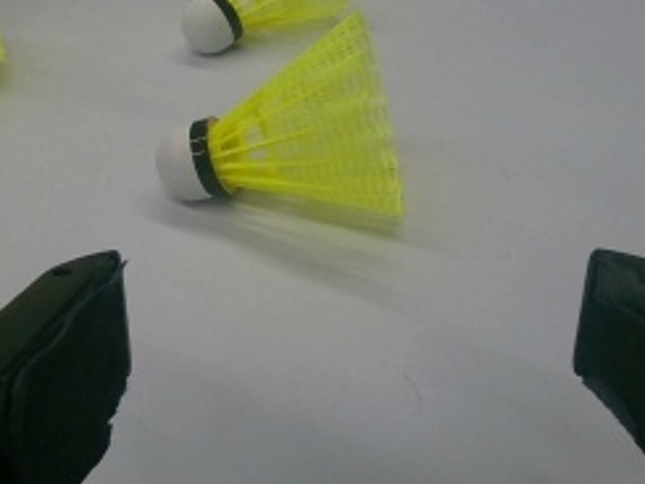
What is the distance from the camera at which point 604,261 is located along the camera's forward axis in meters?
0.092

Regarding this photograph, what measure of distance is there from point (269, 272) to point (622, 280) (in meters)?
0.109

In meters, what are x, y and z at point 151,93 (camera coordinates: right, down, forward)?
(-0.078, -0.068, 0.259)

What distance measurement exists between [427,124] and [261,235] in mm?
92

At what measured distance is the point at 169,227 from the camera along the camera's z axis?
19.3 cm

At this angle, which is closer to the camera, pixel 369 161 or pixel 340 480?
pixel 340 480

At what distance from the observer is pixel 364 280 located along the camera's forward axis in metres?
0.175

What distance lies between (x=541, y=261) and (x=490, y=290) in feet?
0.070

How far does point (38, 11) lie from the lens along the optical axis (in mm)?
329

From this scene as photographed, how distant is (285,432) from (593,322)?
77 mm

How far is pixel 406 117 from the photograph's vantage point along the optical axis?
0.794 ft

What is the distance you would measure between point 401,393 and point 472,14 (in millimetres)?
243

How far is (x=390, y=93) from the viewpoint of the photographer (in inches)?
10.10

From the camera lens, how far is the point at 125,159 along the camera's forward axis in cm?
22.2

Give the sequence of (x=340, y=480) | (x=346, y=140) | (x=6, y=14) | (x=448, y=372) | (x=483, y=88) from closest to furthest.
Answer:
1. (x=340, y=480)
2. (x=448, y=372)
3. (x=346, y=140)
4. (x=483, y=88)
5. (x=6, y=14)

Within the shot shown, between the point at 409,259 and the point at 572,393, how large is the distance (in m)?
0.060

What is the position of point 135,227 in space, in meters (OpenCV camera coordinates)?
(-0.064, -0.005, 0.193)

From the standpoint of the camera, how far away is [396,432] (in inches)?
5.48

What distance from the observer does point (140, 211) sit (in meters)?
0.199

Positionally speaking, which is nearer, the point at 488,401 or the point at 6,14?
the point at 488,401

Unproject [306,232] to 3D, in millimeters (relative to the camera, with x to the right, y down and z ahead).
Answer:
(-5, -3, 191)

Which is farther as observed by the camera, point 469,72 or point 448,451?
point 469,72

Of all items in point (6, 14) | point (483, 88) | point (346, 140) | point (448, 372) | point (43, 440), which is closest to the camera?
point (43, 440)
